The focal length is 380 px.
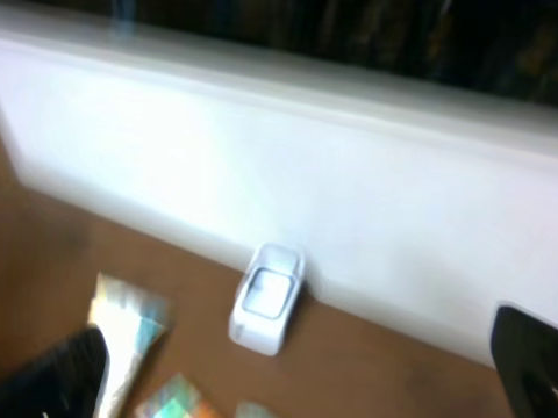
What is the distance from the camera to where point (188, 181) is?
2.332 ft

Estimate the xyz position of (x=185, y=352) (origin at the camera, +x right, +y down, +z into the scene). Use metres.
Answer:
(-0.146, 0.225, 0.593)

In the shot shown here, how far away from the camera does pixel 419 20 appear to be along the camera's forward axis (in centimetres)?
43.7

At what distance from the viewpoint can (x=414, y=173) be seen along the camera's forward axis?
0.492 meters

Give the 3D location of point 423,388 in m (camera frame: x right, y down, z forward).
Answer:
(0.215, 0.267, 0.552)

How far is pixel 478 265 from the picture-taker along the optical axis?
1.746 feet

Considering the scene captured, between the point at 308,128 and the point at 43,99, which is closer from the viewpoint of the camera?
the point at 308,128

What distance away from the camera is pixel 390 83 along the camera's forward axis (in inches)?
18.96

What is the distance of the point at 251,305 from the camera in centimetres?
59.4

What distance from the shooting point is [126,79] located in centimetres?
61.9

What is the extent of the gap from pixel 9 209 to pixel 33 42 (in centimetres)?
39.2

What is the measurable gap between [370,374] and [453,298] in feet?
0.580

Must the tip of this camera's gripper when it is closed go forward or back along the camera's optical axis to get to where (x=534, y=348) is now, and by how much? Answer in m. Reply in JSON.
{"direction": "back", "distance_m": 0.018}

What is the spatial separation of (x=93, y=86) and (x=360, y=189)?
0.501 meters

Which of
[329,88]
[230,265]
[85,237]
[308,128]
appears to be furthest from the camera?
[85,237]

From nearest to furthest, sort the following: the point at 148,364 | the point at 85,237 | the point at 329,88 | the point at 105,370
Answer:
the point at 105,370 < the point at 329,88 < the point at 148,364 < the point at 85,237

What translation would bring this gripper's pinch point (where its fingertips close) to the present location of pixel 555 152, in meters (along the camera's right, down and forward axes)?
(0.300, -0.096, 0.306)

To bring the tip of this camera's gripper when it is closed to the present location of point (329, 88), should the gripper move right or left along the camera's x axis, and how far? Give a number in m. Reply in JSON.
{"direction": "right", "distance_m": 0.064}

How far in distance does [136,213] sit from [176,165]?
20.7 centimetres

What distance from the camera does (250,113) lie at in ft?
1.817

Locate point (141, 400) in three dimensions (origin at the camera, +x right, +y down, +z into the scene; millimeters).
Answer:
(-194, 270, 536)

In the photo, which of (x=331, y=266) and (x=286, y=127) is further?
(x=331, y=266)

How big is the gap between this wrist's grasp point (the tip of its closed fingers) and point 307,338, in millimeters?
551

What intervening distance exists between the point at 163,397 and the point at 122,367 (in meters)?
0.070

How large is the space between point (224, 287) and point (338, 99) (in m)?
0.396

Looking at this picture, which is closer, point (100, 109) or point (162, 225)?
point (100, 109)

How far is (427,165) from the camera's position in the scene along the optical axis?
0.476 metres
